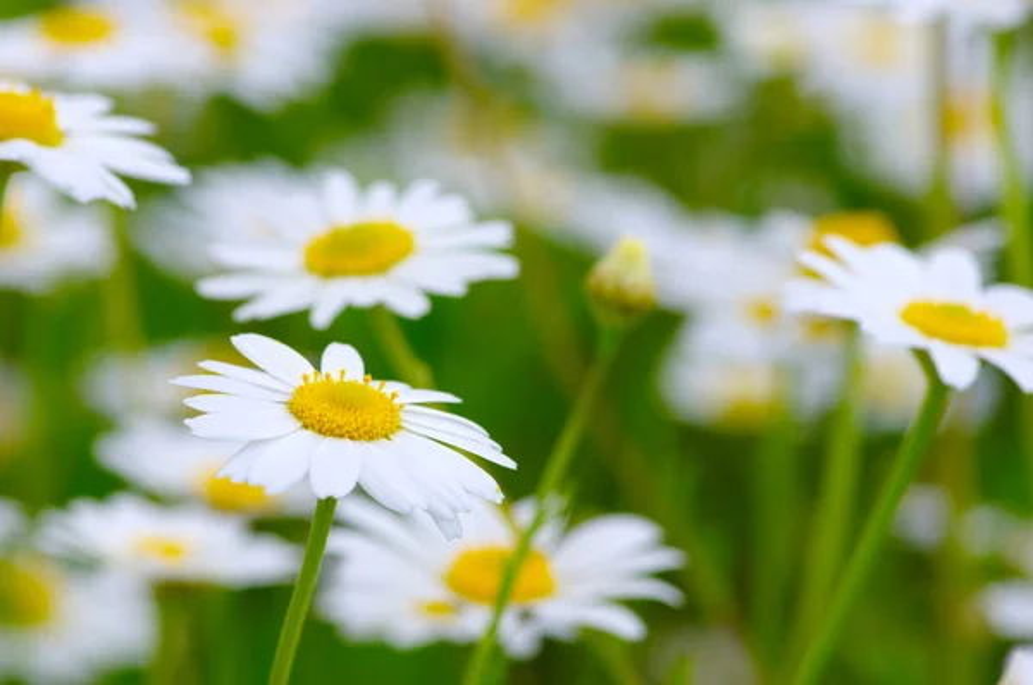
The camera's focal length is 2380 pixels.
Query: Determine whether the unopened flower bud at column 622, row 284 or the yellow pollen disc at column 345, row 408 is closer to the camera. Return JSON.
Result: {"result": "yellow pollen disc"}
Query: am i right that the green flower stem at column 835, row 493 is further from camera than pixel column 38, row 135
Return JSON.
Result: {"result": true}
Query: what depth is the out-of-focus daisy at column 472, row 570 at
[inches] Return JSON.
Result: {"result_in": 11.4}
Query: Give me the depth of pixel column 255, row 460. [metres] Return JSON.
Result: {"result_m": 0.231}
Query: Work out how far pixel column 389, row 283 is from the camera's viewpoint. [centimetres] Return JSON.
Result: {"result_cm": 29.3}
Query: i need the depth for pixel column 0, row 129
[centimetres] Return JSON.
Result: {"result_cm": 27.4}
